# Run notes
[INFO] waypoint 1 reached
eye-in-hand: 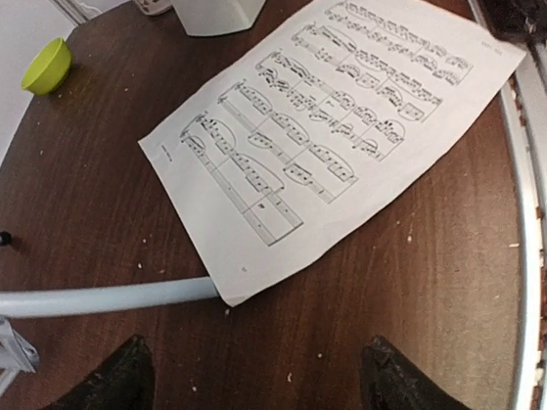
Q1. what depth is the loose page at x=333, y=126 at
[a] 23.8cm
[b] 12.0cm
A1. a

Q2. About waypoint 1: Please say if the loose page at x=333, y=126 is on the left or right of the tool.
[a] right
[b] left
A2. a

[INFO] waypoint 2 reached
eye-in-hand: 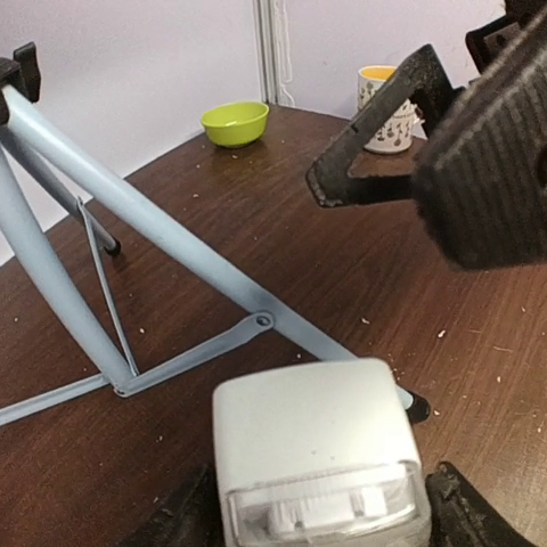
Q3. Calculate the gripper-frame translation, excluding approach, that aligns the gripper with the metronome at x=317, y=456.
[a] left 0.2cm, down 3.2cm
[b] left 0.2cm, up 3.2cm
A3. b

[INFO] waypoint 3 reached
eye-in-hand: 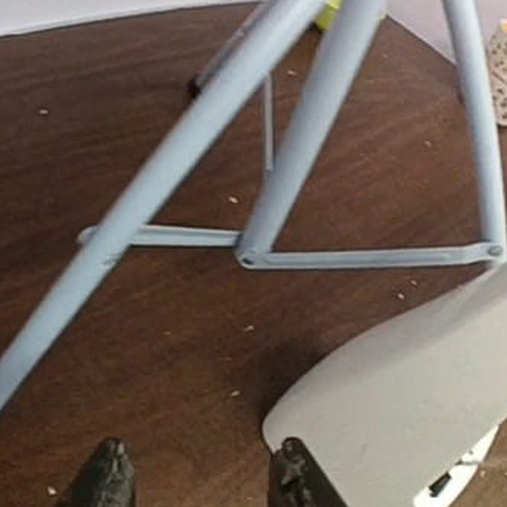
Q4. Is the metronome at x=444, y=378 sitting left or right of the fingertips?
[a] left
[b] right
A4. b

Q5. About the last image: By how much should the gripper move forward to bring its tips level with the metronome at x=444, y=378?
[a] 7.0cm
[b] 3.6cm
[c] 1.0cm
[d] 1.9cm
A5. a

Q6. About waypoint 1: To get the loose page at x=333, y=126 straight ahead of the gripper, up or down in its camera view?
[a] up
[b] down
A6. a

